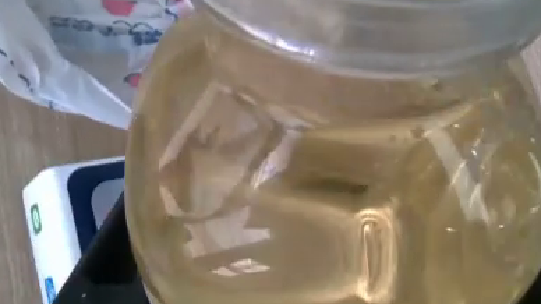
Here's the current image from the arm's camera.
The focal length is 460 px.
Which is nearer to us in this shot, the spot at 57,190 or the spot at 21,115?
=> spot at 57,190
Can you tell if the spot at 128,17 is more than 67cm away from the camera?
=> no
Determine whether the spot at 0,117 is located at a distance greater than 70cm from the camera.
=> no
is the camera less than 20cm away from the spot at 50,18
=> no
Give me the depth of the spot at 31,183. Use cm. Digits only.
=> 27.8
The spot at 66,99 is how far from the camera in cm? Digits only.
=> 29.4
